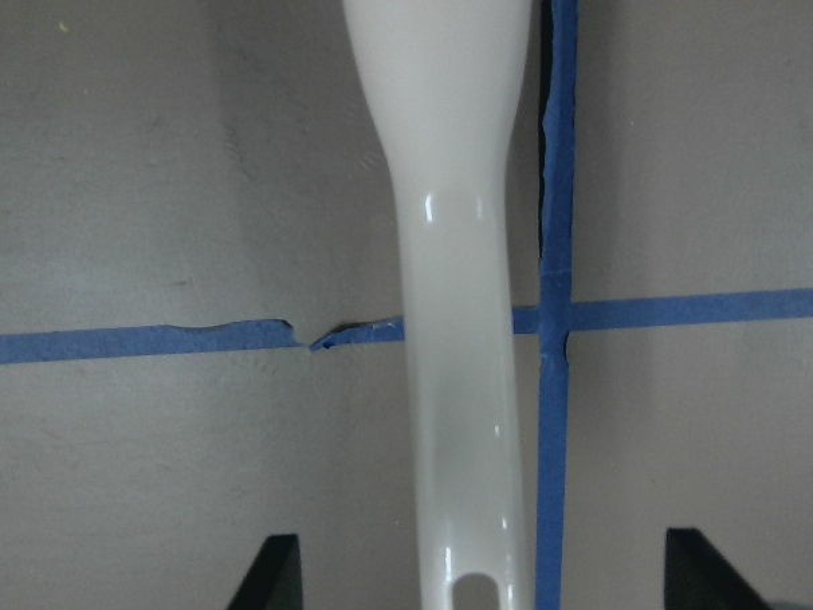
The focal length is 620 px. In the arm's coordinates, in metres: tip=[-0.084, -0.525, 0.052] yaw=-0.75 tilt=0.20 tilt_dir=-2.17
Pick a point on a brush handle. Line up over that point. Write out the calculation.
Brush handle: at (439, 61)
Going straight down, the gripper lands at: (478, 547)
Gap right in the picture ~ -0.008 m
Gap up in the picture ~ 0.116 m
Picture right, in the arm's axes = (cos(yaw), sin(yaw)) = (cos(-0.75), sin(-0.75)) = (0.732, -0.682)
Picture up, in the arm's axes = (-sin(yaw), cos(yaw)) = (0.682, 0.732)
Move = gap right * picture right + gap up * picture up = -0.008 * (0.732, -0.682) + 0.116 * (0.682, 0.732) = (0.073, 0.090) m
Target = tip + move = (-0.084, -0.525) + (0.073, 0.090) = (-0.011, -0.435) m
Distance to move = sqrt(0.073**2 + 0.090**2) = 0.116 m
Lined up already (within 0.02 m)? 0.116 >= 0.02, so no
